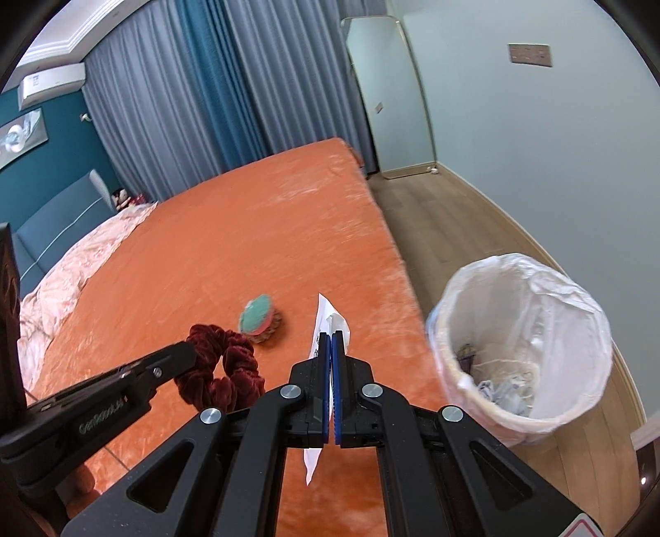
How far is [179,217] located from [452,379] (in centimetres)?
125.4

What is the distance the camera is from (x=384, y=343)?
0.314m

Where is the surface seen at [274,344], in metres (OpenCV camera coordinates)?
(-0.084, 0.097, 0.357)

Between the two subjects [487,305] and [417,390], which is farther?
[487,305]

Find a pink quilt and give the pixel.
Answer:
(70,264)

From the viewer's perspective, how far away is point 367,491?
180 mm

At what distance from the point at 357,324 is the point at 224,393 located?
0.232 meters

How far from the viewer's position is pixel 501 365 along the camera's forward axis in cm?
36.5

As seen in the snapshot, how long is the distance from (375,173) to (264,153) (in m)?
0.922

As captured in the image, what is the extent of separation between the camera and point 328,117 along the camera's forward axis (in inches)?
65.77

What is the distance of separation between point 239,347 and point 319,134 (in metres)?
1.968

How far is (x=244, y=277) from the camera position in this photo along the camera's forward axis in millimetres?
506

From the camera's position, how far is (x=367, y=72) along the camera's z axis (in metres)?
1.468

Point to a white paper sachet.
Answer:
(326, 314)

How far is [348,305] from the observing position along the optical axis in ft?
1.237

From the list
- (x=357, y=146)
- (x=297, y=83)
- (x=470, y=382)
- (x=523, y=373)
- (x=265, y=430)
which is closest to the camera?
(x=265, y=430)

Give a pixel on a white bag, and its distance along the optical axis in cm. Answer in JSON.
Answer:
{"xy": [524, 331], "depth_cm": 33.6}

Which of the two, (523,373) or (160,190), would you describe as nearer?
(523,373)

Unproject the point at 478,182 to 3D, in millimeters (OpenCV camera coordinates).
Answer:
(912, -592, 1323)

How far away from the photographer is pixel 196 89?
4.544ft
